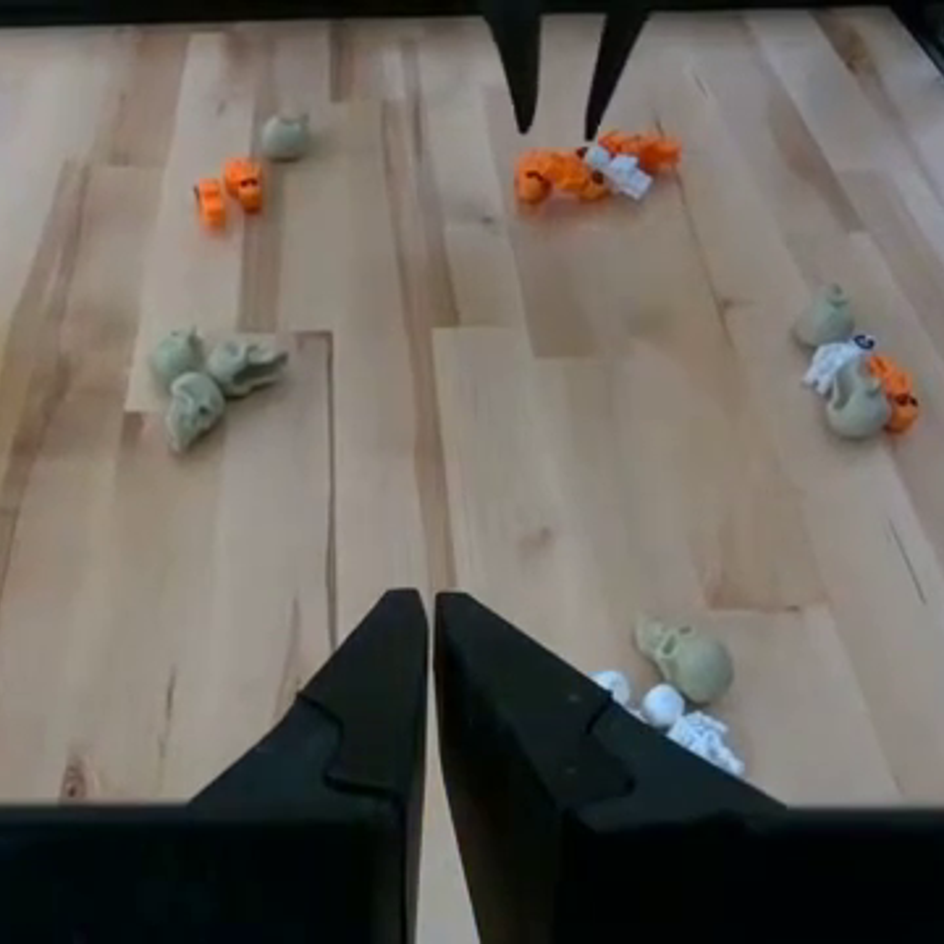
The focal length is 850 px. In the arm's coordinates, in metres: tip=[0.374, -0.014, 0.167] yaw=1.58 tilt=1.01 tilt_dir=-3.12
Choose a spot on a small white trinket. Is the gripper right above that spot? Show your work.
Small white trinket: at (664, 704)
Where the gripper would land: (397, 913)
Offset right in the image ≈ 0.086 m
Offset up in the image ≈ 0.058 m
Image right, in the arm's axes = (cos(yaw), sin(yaw)) = (cos(1.58), sin(1.58)) = (-0.009, 1.000)
Image up, in the arm's axes = (-sin(yaw), cos(yaw)) = (-1.000, -0.009)
Move = offset right * image right + offset up * image up = 0.086 * (-0.009, 1.000) + 0.058 * (-1.000, -0.009) = (-0.059, 0.085) m
Target = tip + move = (0.374, -0.014) + (-0.059, 0.085) = (0.315, 0.071) m
Distance to move = sqrt((-0.059)^2 + 0.085^2) = 0.103 m
Lined up (within 0.02 m)? 0.103 >= 0.02, so no
